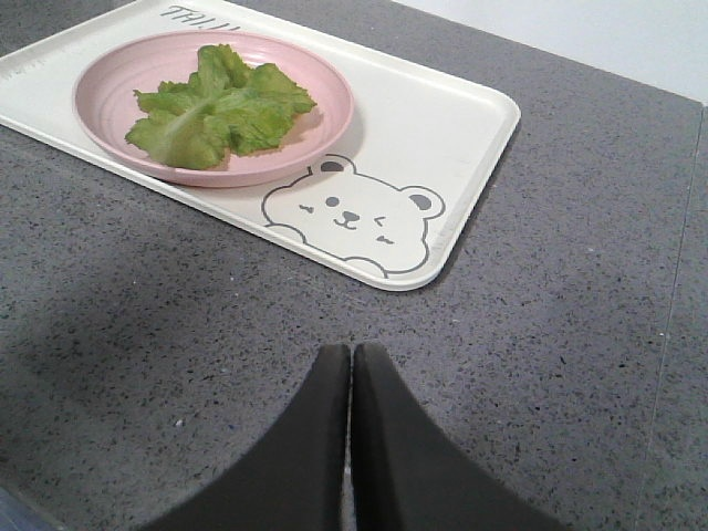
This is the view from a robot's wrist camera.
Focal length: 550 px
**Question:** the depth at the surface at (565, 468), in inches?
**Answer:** Depth: 10.6 in.

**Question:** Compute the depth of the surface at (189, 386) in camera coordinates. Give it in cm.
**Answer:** Depth: 27.3 cm.

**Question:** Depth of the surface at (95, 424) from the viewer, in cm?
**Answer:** 25.4 cm.

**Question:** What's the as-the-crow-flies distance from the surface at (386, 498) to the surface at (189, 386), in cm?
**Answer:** roughly 22.8 cm

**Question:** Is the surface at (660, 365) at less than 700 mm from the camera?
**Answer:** Yep

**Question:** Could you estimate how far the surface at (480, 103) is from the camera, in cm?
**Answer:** It's 50.8 cm away.

